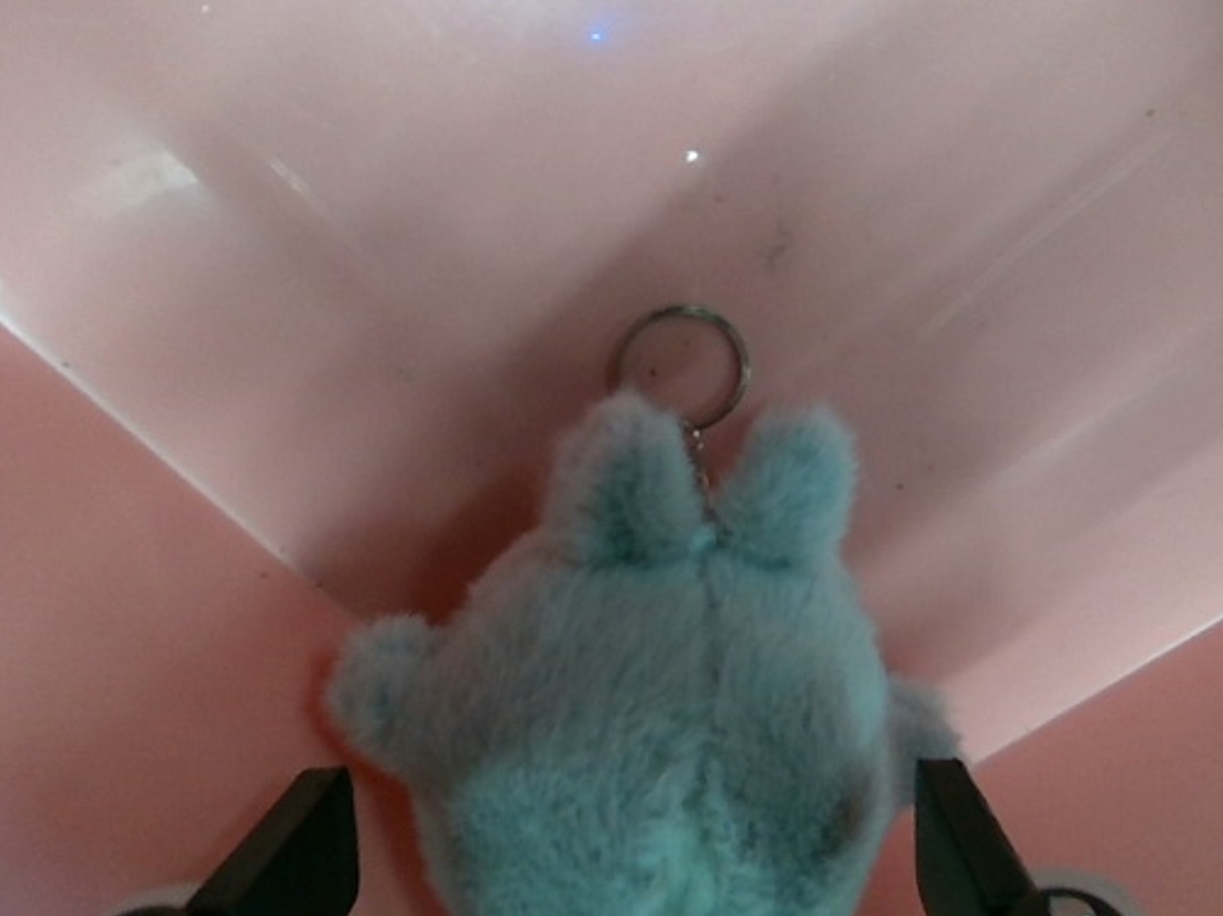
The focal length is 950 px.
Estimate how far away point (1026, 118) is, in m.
0.159
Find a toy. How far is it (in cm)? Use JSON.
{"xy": [654, 746], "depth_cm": 13.0}
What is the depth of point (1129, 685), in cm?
21.5
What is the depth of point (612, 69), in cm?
15.1
